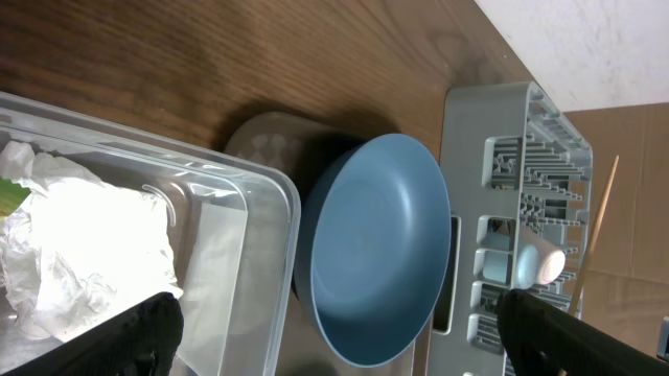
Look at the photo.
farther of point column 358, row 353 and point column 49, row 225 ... point column 358, row 353
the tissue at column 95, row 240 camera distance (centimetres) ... 16.2
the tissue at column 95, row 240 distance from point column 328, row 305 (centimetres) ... 20.0
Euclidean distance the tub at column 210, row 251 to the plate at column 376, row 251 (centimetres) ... 20.1
